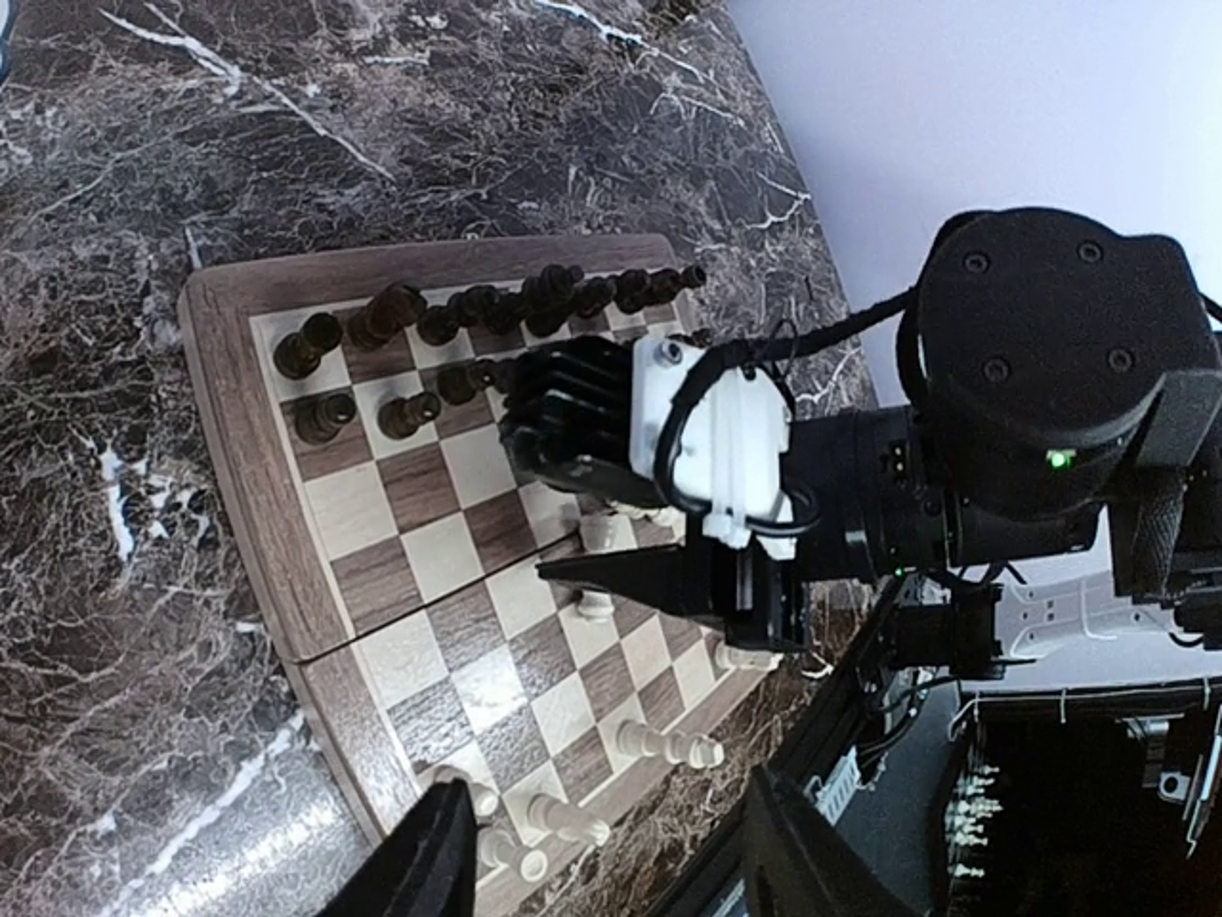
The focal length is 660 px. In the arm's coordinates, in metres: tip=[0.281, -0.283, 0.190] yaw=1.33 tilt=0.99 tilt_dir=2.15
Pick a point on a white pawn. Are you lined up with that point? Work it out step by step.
White pawn: at (701, 753)
Going straight down, the gripper lands at: (267, 691)
Offset right in the picture ≈ 0.165 m
Offset up in the picture ≈ -0.033 m
Picture right, in the arm's axes = (cos(yaw), sin(yaw)) = (cos(1.33), sin(1.33)) = (0.238, 0.971)
Picture up, in the arm's axes = (-sin(yaw), cos(yaw)) = (-0.971, 0.238)
Move = offset right × picture right + offset up × picture up = 0.165 × (0.238, 0.971) + (-0.033) × (-0.971, 0.238) = (0.071, 0.152) m
Goal = tip + move = (0.281, -0.283) + (0.071, 0.152) = (0.352, -0.131) m
Distance to move = √(0.071² + 0.152²) = 0.168 m
Lined up (within 0.02 m)? 0.168 ≥ 0.02, so no
